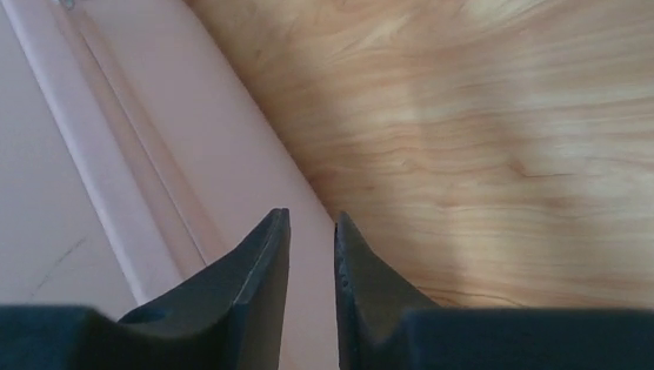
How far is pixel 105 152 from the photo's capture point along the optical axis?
0.627 feet

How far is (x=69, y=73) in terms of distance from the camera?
0.652ft

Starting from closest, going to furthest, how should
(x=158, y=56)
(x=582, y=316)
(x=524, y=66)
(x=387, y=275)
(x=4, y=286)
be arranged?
(x=582, y=316)
(x=387, y=275)
(x=4, y=286)
(x=524, y=66)
(x=158, y=56)

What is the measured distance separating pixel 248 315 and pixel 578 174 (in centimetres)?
16.1

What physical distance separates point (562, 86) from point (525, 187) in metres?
0.044

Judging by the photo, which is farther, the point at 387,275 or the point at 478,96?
the point at 478,96

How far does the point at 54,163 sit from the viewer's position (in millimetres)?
183

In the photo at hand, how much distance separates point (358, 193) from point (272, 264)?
176 mm

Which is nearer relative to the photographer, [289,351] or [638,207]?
[638,207]

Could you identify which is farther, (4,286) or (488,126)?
(488,126)

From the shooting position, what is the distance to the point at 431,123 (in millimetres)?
231

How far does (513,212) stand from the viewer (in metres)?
0.216

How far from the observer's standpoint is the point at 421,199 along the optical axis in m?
0.247

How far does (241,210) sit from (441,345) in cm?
20.3

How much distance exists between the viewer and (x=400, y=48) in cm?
23.1

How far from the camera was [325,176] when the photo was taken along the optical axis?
28.9 cm

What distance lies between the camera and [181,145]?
229 millimetres

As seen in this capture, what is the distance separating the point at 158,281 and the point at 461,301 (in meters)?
0.143

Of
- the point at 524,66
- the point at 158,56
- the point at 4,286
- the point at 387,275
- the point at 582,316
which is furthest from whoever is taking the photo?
the point at 158,56

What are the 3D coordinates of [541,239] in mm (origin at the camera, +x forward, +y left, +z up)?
(210, -89, -22)

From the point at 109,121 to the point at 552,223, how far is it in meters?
0.182

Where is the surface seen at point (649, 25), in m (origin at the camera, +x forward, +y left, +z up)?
(0.163, -0.107, 0.053)

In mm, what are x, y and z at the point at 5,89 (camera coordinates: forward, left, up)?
(186, 120, 36)
